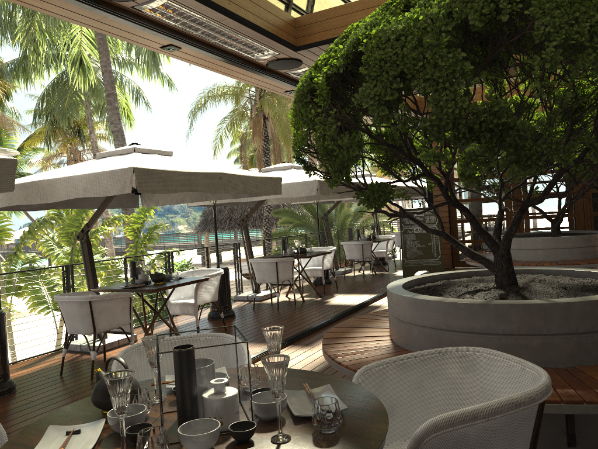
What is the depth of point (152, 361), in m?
1.803
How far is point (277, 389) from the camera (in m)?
1.411
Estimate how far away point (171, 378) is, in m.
2.008
